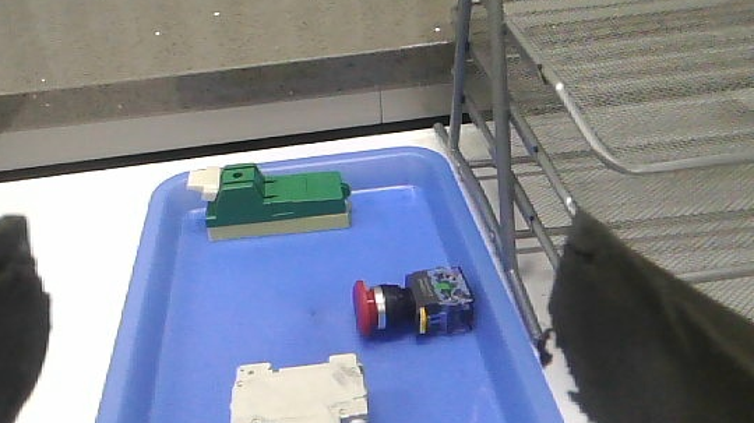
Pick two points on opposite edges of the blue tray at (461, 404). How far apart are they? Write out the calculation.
Real size ≈ 26.2 cm
Edge pixels: (123, 314), (517, 314)
Apparent size = 517 − 123 = 394 px
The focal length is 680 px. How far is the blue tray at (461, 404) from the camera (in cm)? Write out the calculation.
Depth = focal length × real size ÷ apparent size = 680 × 26.2 ÷ 394 = 45.2 cm
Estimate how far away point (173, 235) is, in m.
0.57
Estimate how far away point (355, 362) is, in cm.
40.8
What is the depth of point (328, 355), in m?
0.46
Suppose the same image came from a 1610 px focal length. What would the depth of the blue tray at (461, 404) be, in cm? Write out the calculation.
Depth = focal length × real size ÷ apparent size = 1610 × 26.2 ÷ 394 = 107.1 cm
